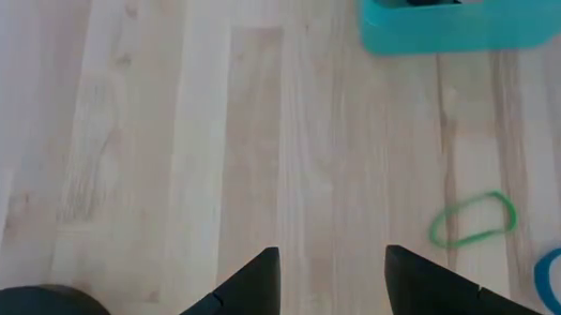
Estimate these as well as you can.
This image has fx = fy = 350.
Work out how far the gripper fingertips are from the mint-green bin at <491, 25>. Give it in centimetres. Just the number. Answer: 26.3
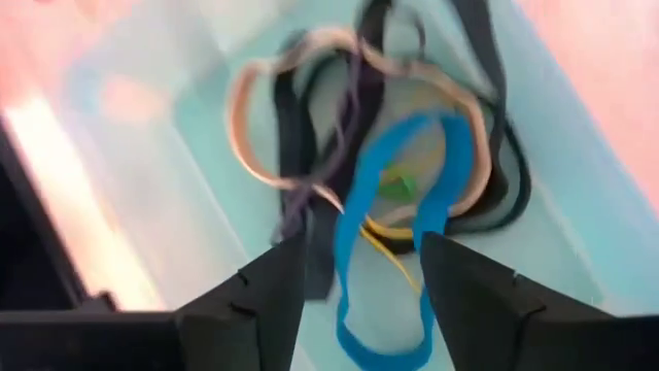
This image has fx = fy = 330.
Work out how far the gripper fingertips are from the mint-green bin at <188, 200>. Give it in centimetres. Just the number. Answer: 15.4
